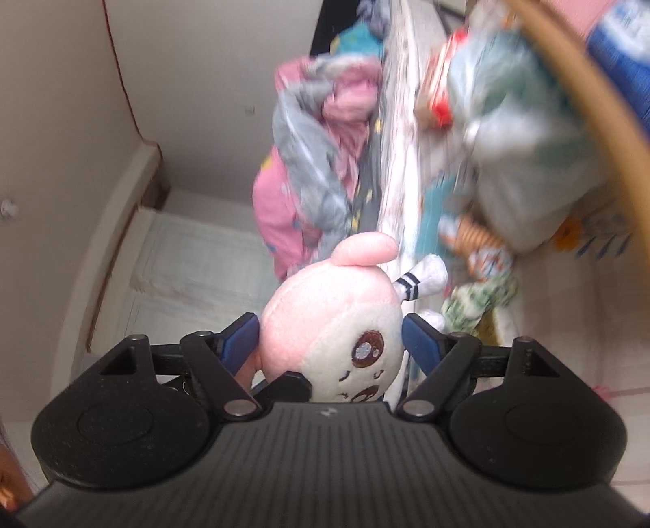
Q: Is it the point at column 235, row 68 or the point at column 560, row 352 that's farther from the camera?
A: The point at column 235, row 68.
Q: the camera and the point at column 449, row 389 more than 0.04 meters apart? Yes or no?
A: Yes.
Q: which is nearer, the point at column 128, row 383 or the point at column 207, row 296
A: The point at column 128, row 383.
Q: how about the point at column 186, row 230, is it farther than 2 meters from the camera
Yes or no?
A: Yes.
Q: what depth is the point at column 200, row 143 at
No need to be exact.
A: 2.9 meters.
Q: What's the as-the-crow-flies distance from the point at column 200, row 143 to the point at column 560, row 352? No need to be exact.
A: 3.4 meters.
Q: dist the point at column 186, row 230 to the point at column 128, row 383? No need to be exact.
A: 3.4 meters.
